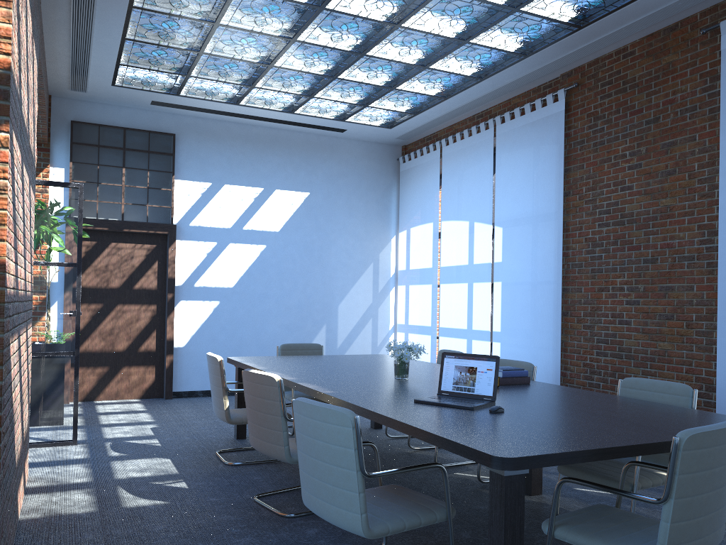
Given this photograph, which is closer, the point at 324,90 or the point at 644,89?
the point at 644,89

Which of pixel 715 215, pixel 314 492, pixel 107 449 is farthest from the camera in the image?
pixel 107 449

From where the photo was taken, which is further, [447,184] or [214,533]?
[447,184]

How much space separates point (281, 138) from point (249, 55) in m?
2.79

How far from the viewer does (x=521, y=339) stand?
7450 millimetres

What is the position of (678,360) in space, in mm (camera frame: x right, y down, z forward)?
(2826, 565, 5620)

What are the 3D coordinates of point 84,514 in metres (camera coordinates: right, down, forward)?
(-1.78, 1.38, 4.02)

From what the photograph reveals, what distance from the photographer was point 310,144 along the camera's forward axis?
972 cm

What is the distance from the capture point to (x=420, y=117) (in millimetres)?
8783

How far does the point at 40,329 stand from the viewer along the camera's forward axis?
5.80 m

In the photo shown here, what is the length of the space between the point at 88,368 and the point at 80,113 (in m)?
3.39

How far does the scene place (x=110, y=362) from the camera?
855 centimetres

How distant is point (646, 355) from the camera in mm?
5927

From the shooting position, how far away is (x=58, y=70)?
7.25 metres

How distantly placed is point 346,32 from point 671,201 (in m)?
3.45

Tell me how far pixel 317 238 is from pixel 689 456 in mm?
7776

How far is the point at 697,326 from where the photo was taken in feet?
17.9

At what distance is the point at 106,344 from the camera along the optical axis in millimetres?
8523

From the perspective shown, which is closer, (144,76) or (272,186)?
(144,76)

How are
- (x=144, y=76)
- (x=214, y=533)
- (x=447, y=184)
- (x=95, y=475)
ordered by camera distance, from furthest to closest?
1. (x=447, y=184)
2. (x=144, y=76)
3. (x=95, y=475)
4. (x=214, y=533)

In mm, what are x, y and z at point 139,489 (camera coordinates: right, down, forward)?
(-1627, 1393, 4570)

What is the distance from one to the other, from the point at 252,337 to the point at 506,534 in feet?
23.7

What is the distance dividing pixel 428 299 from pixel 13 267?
6.86 meters
